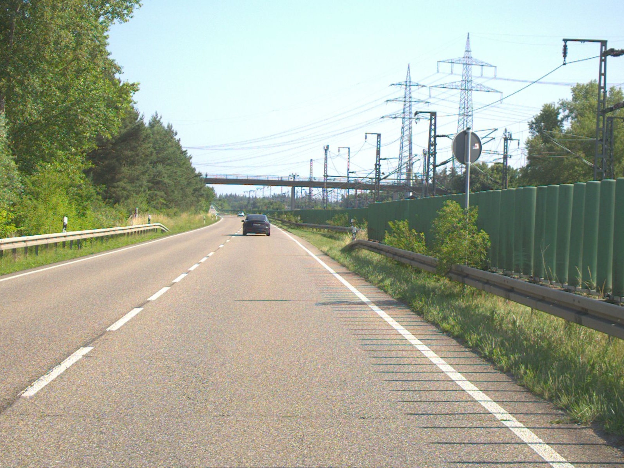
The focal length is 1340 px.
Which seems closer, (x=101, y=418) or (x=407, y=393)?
(x=101, y=418)

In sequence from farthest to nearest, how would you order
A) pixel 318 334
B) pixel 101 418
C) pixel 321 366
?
1. pixel 318 334
2. pixel 321 366
3. pixel 101 418

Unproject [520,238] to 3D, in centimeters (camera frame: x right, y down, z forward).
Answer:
(303, 6, 1950)

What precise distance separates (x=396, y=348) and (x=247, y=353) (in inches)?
72.3

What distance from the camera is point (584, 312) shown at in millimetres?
14318

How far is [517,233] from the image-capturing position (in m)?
19.7

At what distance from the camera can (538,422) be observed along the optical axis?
997 cm

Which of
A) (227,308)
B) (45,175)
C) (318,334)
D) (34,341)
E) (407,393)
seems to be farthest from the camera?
(45,175)

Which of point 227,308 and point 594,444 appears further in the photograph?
point 227,308

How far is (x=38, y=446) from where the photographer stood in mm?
8561

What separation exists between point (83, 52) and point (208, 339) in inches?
1968

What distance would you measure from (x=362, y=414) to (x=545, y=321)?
7021 millimetres

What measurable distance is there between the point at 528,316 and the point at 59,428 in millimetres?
9538

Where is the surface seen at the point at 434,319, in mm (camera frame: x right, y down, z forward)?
(1763, 1229, 19305)

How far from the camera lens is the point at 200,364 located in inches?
529

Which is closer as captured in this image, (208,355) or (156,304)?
(208,355)

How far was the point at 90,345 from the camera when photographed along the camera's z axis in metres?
15.1

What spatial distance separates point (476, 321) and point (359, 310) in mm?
3596

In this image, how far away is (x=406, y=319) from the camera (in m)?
19.3

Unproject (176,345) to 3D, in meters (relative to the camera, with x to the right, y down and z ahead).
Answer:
(-1.54, 1.26, 15.17)

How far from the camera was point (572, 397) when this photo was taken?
427 inches

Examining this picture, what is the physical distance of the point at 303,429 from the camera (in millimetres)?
9377

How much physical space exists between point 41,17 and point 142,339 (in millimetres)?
54438
